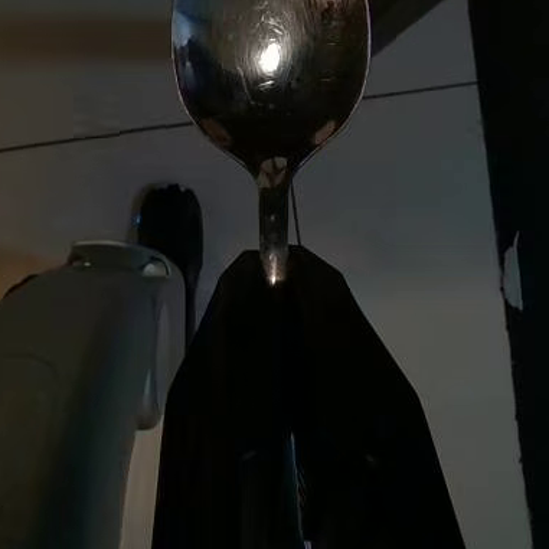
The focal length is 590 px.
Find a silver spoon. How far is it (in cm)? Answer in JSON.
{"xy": [270, 22], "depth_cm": 10.4}
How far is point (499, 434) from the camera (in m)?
0.64
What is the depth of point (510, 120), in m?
0.63
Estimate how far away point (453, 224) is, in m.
0.63
